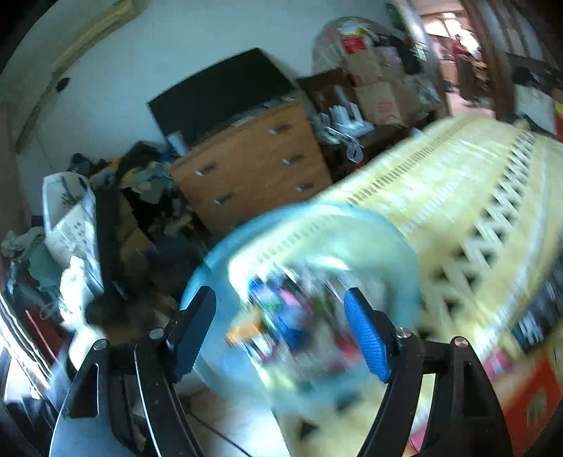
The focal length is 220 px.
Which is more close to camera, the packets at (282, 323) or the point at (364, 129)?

the packets at (282, 323)

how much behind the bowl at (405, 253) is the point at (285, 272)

151mm

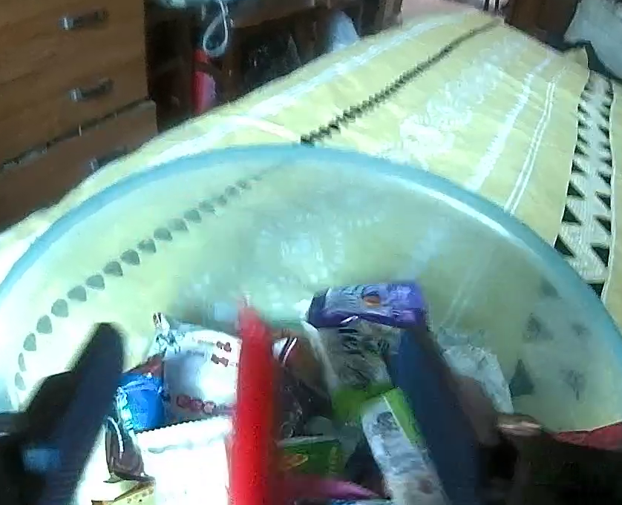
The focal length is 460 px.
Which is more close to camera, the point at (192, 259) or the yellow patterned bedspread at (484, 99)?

the point at (192, 259)

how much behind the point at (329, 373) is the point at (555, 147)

387mm

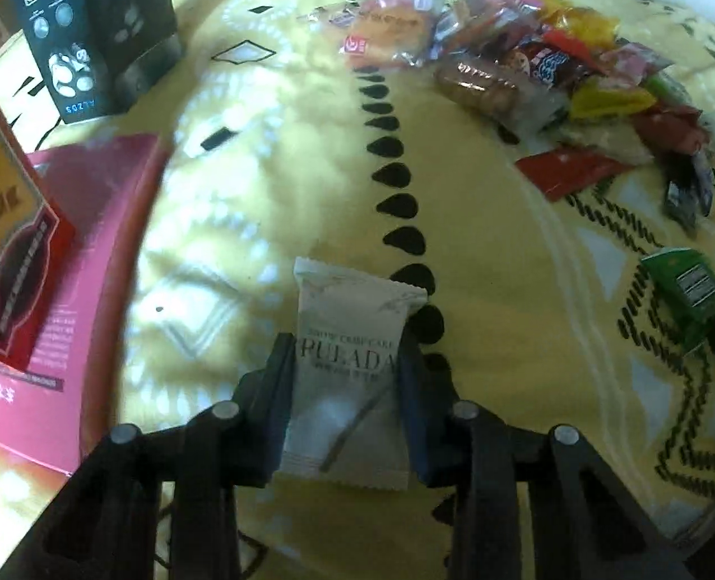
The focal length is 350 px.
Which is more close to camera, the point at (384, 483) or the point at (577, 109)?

the point at (384, 483)

